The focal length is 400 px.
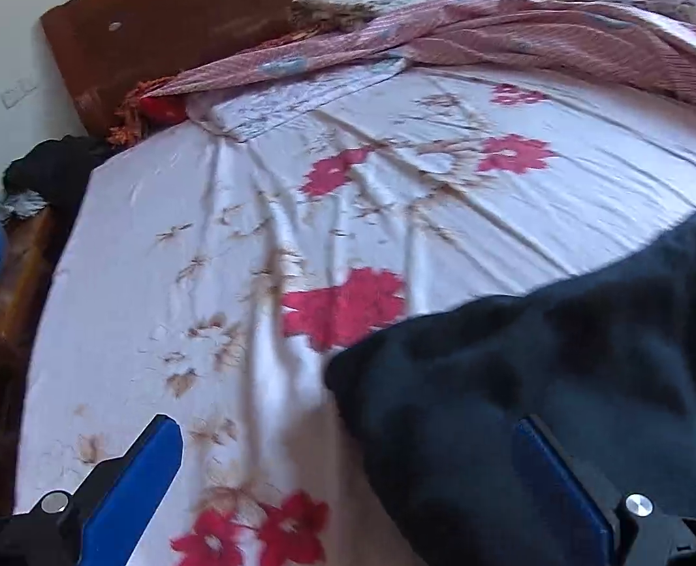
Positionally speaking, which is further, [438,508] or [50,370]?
[50,370]

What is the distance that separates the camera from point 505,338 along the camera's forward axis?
18.6 centimetres

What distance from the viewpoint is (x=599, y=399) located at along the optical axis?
15.6 cm

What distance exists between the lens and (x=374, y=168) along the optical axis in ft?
1.578

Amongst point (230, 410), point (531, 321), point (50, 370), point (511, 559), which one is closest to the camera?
point (511, 559)

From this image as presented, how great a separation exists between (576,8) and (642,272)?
31.24 inches

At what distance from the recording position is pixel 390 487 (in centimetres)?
16.6

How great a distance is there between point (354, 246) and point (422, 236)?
2.51 inches

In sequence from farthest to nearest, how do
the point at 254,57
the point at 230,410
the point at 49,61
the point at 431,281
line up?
the point at 49,61 → the point at 254,57 → the point at 431,281 → the point at 230,410

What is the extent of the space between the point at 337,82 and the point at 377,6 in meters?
0.462

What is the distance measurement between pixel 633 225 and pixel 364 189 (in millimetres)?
289

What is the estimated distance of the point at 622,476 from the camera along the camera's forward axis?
12.7cm

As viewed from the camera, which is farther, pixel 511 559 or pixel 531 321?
pixel 531 321

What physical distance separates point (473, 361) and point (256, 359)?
0.172 m

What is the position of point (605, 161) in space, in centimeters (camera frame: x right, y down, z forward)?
(30.2, -14.8, 38.8)

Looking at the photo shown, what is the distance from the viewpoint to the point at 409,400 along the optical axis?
0.186 m

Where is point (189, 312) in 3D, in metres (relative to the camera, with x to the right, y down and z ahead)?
(-0.152, 0.027, 0.365)

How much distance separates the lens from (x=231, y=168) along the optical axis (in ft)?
2.009

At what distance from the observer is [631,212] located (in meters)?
0.315

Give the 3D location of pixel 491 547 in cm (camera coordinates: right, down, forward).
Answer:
(5.6, 10.0, 12.2)

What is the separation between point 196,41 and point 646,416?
170.7 centimetres

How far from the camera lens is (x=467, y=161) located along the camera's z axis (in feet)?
1.454

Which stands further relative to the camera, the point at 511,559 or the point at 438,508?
the point at 438,508
